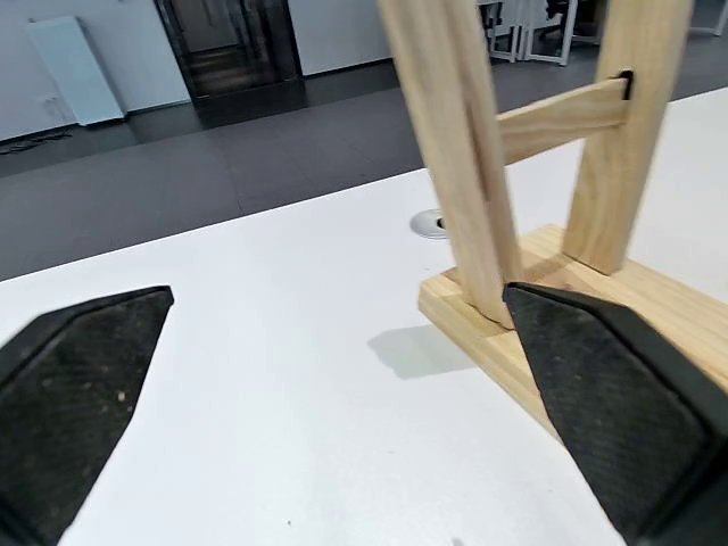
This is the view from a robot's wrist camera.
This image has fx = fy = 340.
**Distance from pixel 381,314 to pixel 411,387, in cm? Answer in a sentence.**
The actual distance between pixel 411,387 and pixel 381,314 is close to 7.9 centimetres.

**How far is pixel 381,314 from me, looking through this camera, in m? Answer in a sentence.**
Along the camera's viewing axis, pixel 381,314 is 0.298 metres out.

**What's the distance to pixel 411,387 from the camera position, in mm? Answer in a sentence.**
In camera coordinates, pixel 411,387 has a depth of 234 millimetres.

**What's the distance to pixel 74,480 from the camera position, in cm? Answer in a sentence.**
In this image, the depth of pixel 74,480 is roughly 6.3 centimetres.

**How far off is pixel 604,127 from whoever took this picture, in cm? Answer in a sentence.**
Pixel 604,127 is at a depth of 21.2 centimetres.

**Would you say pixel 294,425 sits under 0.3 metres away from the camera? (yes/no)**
Yes

